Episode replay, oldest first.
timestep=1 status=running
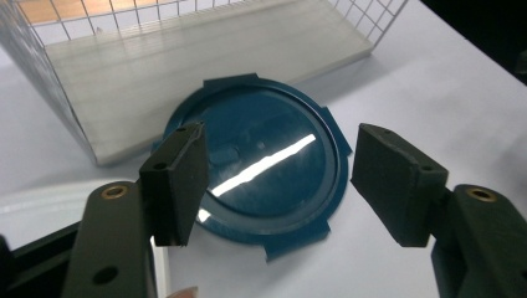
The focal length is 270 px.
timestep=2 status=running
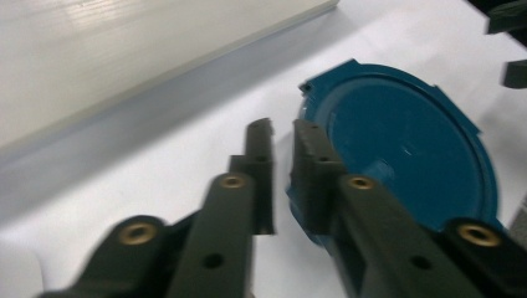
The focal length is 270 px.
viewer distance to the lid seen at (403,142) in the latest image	7.1 inches
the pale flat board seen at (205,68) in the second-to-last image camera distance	12.2 inches
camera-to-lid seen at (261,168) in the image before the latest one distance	7.9 inches
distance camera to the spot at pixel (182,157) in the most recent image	8.4 inches
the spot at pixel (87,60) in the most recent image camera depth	8.3 inches
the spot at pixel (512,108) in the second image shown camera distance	13.3 inches
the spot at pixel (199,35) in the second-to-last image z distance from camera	13.1 inches
